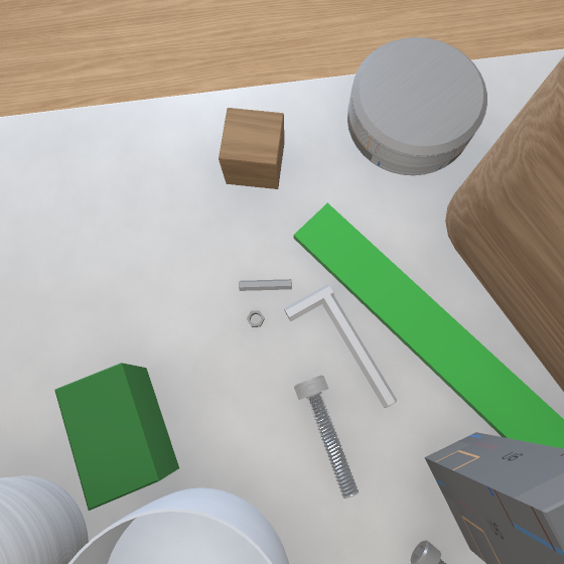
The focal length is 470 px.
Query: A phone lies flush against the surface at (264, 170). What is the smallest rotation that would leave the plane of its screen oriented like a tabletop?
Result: 90 deg
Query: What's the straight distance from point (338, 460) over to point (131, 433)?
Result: 114 mm
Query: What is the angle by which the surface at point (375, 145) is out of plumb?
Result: 1 deg
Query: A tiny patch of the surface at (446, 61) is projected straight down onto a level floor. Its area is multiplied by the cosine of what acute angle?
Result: 0 deg
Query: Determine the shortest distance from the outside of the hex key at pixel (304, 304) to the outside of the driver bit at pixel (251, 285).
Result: 9 mm
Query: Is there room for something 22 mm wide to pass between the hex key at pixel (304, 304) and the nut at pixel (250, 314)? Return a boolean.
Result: False
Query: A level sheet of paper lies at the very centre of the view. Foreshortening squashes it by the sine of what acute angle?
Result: 76 deg
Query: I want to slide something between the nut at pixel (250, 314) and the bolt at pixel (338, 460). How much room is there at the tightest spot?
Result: 42 mm
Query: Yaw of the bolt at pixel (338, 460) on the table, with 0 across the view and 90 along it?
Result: 70 deg
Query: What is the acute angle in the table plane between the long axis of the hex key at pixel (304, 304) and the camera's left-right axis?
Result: 61 deg
